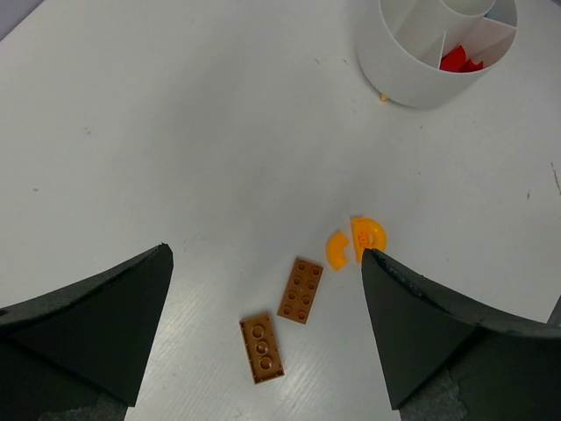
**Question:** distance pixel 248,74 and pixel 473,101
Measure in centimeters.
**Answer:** 28.6cm.

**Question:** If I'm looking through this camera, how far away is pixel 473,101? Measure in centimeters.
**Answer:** 43.3cm.

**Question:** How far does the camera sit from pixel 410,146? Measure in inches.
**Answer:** 16.3in.

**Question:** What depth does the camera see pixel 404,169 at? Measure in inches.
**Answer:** 16.1in.

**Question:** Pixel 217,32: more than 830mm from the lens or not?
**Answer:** No.

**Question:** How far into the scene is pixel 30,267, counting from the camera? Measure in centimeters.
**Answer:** 34.7cm.

